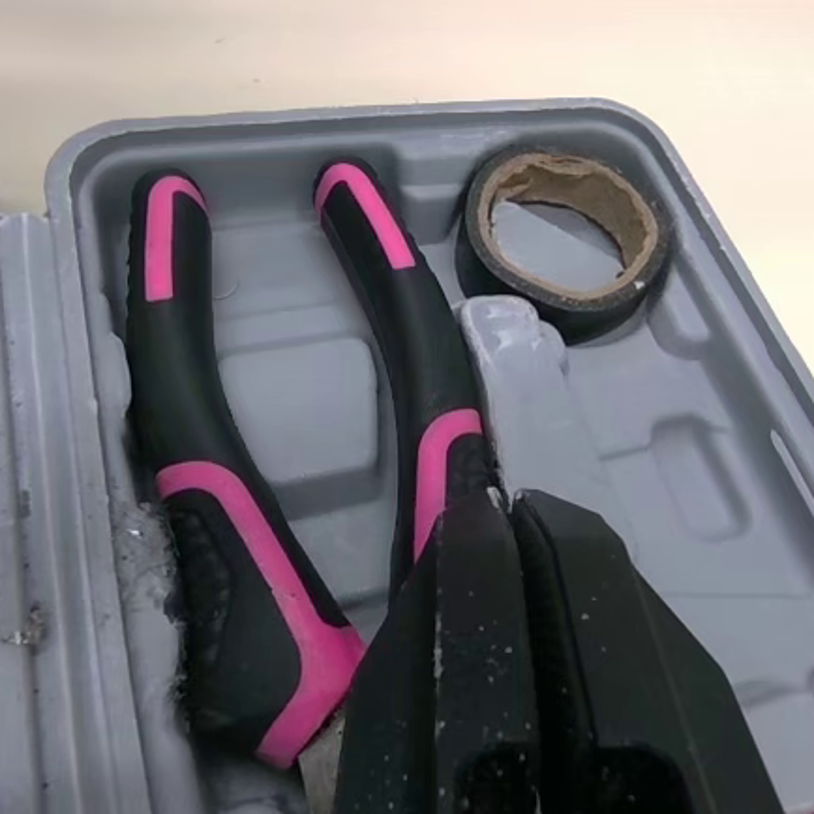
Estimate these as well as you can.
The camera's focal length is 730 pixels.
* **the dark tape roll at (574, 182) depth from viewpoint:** 151 mm.
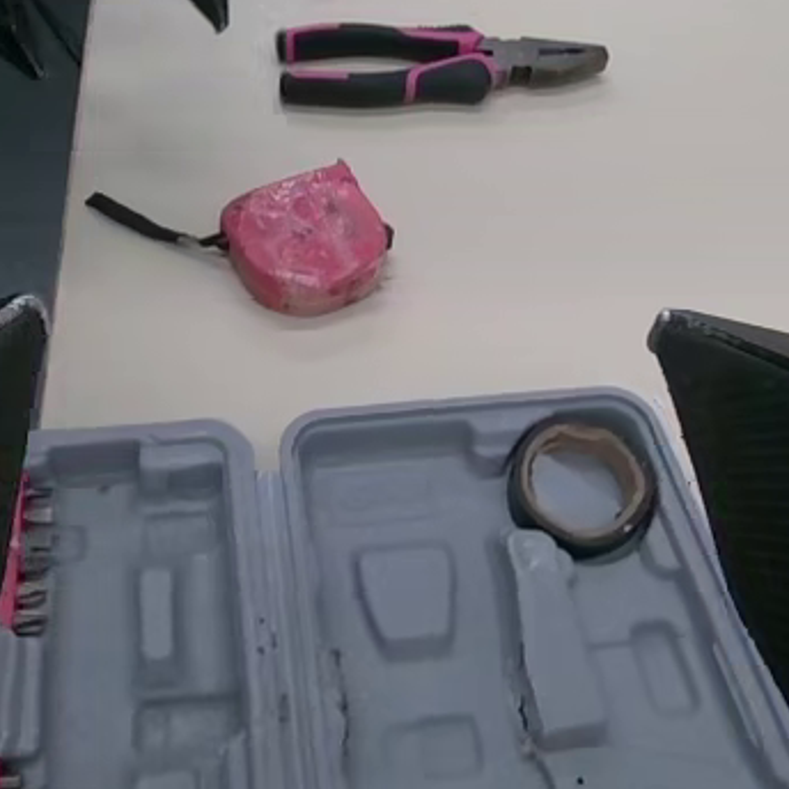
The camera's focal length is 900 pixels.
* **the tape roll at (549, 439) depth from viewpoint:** 280 mm.
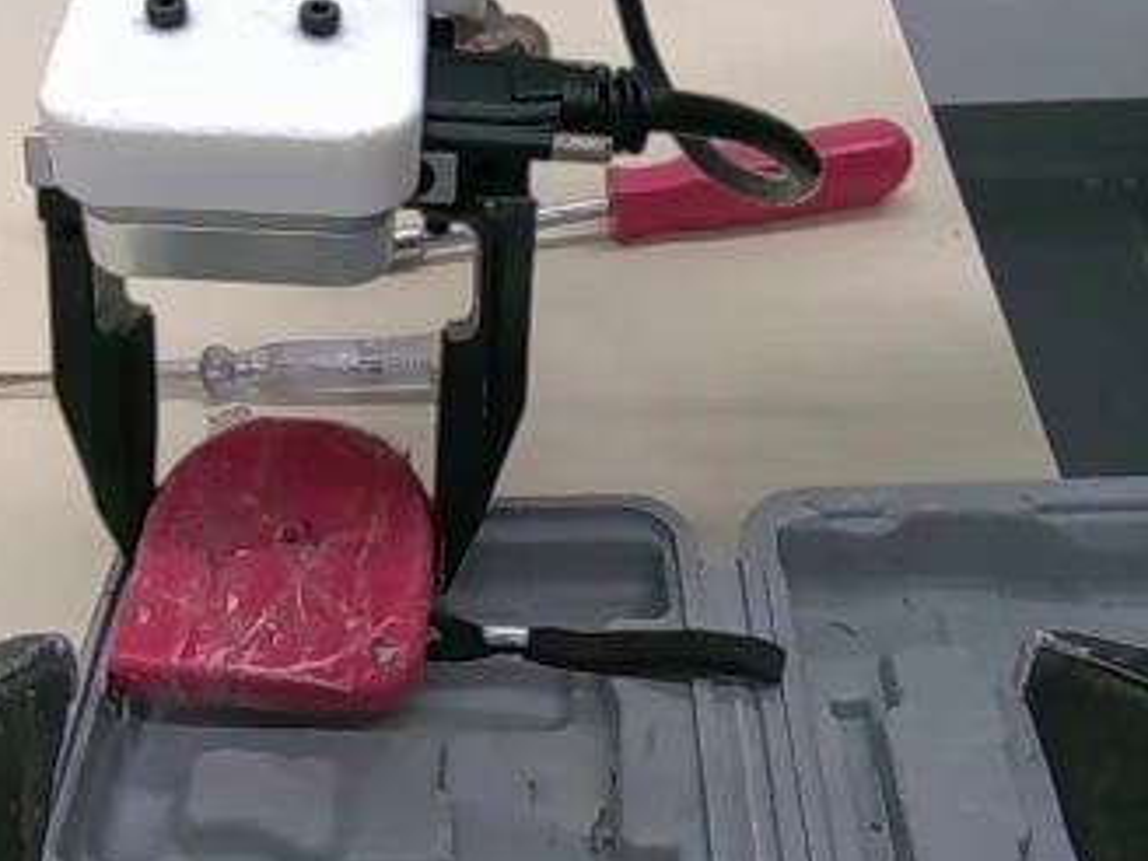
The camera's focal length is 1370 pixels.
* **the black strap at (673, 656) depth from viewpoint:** 250 mm.
